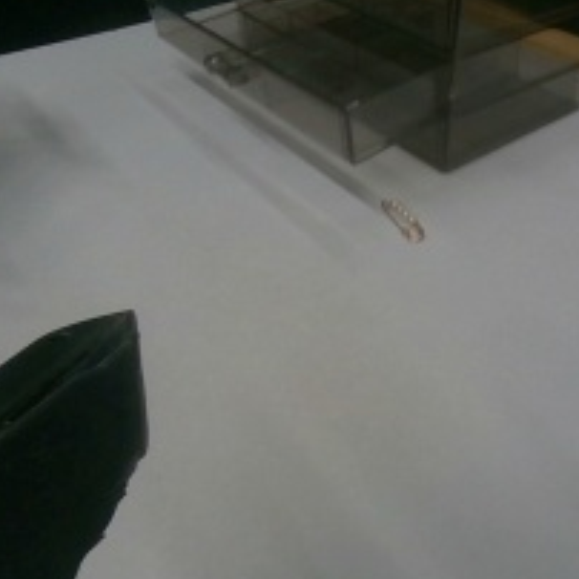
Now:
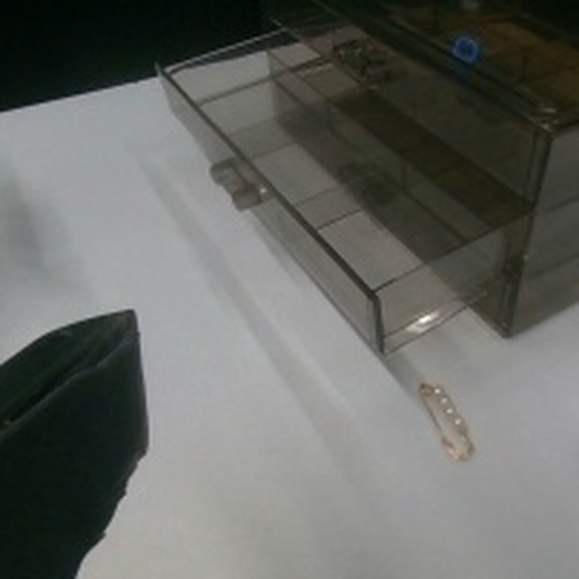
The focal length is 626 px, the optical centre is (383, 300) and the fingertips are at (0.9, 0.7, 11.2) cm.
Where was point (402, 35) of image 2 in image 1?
out of view
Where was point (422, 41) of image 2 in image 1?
out of view
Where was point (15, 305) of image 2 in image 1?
[53, 178]
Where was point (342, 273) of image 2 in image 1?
[317, 100]
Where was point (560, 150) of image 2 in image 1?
[467, 8]
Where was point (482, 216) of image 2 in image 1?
[416, 69]
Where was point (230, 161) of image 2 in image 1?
[219, 53]
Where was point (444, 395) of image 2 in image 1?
[400, 205]
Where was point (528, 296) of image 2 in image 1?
[457, 136]
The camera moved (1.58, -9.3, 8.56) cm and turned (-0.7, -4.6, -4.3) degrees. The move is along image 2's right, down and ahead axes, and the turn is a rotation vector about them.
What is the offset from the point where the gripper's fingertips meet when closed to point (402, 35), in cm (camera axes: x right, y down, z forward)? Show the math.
Same point in image 1: out of view, so can't triangulate
Estimated depth ≈ 26.8 cm
Right of the camera = (x − centre x) × depth / focal length = (402 − 383) × 26.8 / 626 = 0.8 cm
Down from the camera = (y − centre y) × depth / focal length = (35 − 300) × 26.8 / 626 = -11.3 cm
Offset = (right, down, depth) − fingertips = (0.8, -11.3, 26.8) − (0.9, 0.7, 11.2) = (-0.1, -12.0, 15.6) cm
Between the fingers? no
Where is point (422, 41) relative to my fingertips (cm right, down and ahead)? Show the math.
Same point in image 1: out of view, so can't triangulate
Estimated depth ≈ 26.2 cm
Right of the camera = (x − centre x) × depth / focal length = (422 − 383) × 26.2 / 626 = 1.6 cm
Down from the camera = (y − centre y) × depth / focal length = (41 − 300) × 26.2 / 626 = -10.8 cm
Offset = (right, down, depth) − fingertips = (1.6, -10.8, 26.2) − (0.9, 0.7, 11.2) = (0.7, -11.5, 15.0) cm
Between the fingers? no
